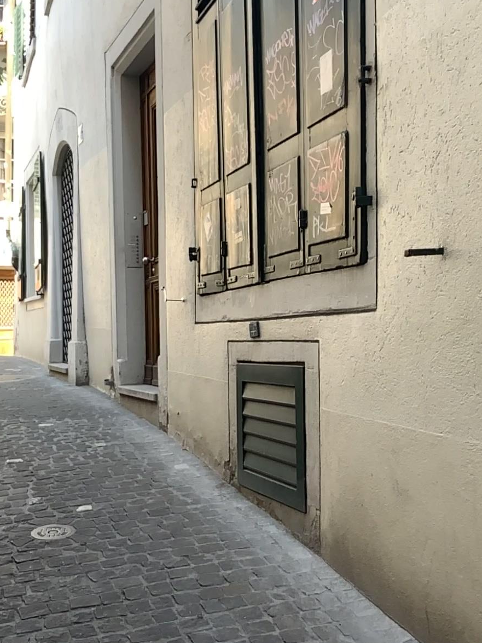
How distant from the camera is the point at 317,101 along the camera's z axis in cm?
348

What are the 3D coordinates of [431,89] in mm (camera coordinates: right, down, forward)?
(576, -700, 2653)

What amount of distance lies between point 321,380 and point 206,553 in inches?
33.5

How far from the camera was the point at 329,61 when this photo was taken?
337 cm

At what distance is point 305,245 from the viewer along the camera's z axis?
11.9ft

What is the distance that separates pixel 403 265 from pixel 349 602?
47.4 inches

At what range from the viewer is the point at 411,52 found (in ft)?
9.09

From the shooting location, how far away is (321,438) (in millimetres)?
3517

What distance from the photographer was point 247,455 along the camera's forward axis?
4.29 meters

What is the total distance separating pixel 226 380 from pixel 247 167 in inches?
44.1

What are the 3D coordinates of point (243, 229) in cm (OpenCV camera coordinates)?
(1, -45, 429)

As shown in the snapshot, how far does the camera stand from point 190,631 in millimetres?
2885

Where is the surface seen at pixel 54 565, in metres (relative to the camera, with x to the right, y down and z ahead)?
(-0.74, 0.96, 3.47)

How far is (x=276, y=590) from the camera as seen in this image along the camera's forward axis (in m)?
3.20

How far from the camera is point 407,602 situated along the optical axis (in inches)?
114

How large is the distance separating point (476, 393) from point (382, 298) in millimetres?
615
